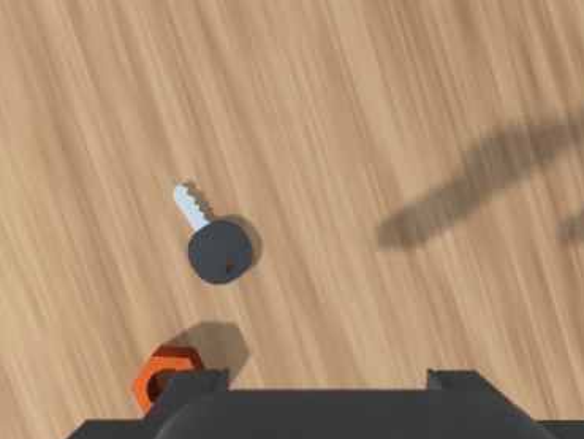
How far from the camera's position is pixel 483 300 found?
19.4 cm

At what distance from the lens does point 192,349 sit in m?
0.189

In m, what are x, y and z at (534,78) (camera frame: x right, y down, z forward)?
(0.104, -0.060, 0.191)

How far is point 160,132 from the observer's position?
0.188 m

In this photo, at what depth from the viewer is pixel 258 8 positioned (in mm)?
187

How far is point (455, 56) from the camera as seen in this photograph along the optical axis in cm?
19.0

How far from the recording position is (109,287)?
0.622 ft

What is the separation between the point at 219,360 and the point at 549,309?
14.7 centimetres

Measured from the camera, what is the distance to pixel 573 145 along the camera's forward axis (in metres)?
0.193

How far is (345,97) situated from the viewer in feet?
0.622

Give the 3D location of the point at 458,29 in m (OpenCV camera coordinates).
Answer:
(0.070, -0.080, 0.190)

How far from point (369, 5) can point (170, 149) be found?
0.337 ft
